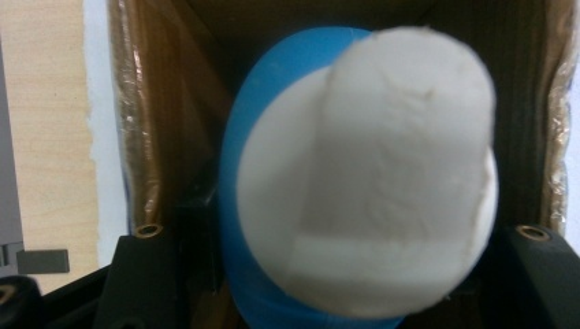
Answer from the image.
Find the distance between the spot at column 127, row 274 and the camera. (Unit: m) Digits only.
0.061

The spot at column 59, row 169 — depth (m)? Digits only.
0.232

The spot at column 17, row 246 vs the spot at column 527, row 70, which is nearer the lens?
spot at column 527, row 70

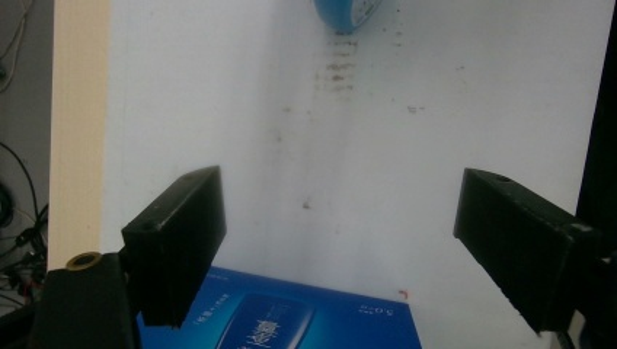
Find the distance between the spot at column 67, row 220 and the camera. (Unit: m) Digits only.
0.392

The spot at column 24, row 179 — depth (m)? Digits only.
1.296

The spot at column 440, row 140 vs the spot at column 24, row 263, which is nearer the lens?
spot at column 440, row 140

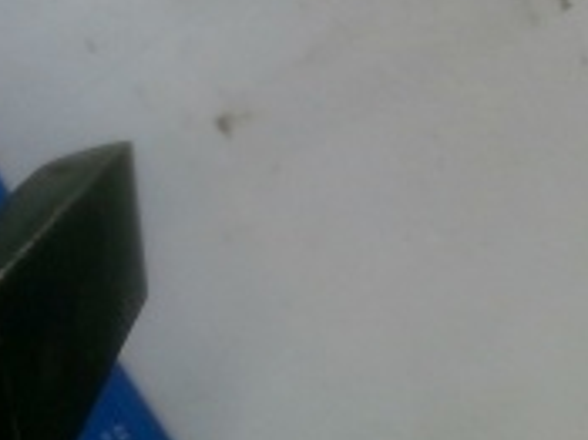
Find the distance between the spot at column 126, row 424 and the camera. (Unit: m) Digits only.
0.270

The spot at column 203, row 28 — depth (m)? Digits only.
0.264

